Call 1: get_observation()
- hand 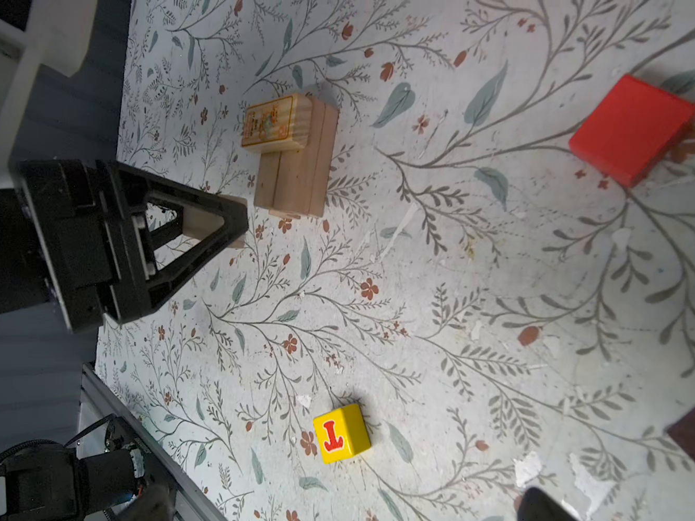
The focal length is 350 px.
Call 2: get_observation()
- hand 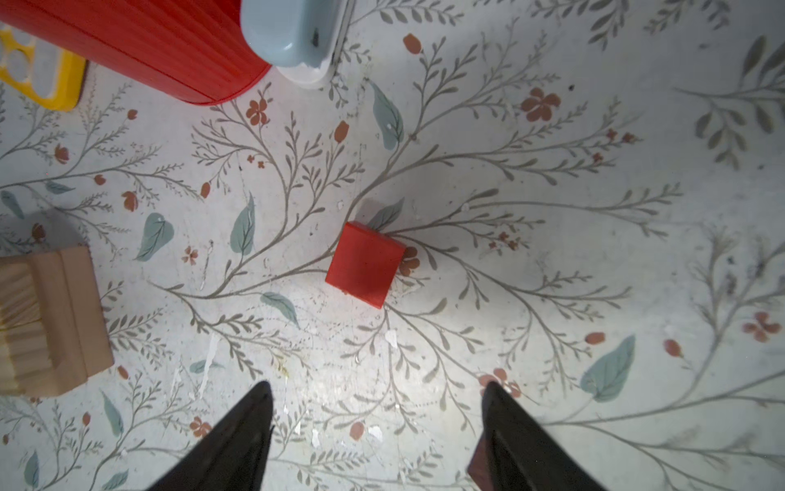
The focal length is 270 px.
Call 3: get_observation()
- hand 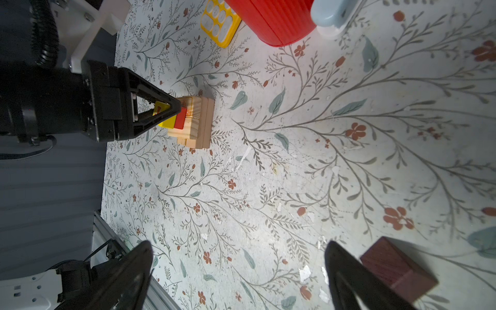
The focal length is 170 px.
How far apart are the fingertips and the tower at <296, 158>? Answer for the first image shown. 21.8 cm
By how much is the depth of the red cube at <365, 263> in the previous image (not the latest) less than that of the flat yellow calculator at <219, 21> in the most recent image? 13.8 cm
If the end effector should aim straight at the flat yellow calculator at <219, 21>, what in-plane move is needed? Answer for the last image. left by 2.6 cm / up by 13.4 cm
